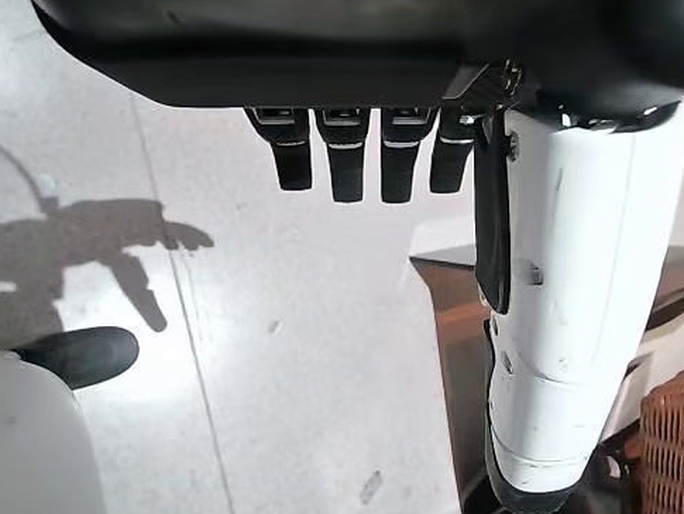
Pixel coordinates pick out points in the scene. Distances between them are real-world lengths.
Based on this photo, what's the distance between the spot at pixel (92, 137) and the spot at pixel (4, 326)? ~22.9 cm
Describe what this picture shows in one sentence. A robot's black fingers and white limb are seen from above over a pale floor, with a shadow on the left and part of a brown wicker basket at the lower right.
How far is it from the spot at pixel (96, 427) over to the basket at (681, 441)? ~65.8 cm
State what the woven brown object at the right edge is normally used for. Holding or carrying things.
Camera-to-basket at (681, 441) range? ~48.5 cm
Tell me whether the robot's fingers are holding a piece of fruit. No, no fruit is visible in the robot's fingers.
